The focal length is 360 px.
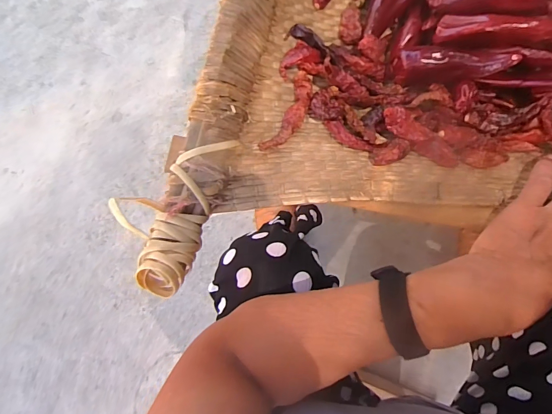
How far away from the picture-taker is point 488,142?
11.72 inches

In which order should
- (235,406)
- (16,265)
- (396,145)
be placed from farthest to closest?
1. (16,265)
2. (396,145)
3. (235,406)

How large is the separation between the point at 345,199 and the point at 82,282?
704 millimetres

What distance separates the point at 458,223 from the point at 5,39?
942 millimetres

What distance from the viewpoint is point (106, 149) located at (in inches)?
30.84

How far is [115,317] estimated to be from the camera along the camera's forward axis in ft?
2.525

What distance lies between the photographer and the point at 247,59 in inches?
10.47

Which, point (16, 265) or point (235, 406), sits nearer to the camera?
point (235, 406)

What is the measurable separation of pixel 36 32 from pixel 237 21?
752 mm

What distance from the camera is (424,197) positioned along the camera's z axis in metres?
0.286

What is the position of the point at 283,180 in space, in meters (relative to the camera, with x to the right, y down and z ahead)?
(0.006, -0.020, 0.274)

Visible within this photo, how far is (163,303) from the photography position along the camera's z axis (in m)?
0.770

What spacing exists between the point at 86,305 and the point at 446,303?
2.462ft

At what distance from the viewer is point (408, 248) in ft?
2.528

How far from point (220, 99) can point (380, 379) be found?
2.347 feet

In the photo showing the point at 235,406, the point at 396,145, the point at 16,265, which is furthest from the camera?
the point at 16,265

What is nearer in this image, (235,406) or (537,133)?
(235,406)

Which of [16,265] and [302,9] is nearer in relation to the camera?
[302,9]

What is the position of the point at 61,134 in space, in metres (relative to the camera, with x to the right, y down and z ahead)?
(-0.470, -0.159, 0.786)

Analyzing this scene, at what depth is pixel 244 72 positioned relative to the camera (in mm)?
265

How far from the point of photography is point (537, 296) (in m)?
0.252

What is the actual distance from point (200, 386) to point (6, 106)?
0.783 meters

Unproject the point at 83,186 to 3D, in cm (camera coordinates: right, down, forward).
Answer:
(-41.4, -4.5, 77.4)
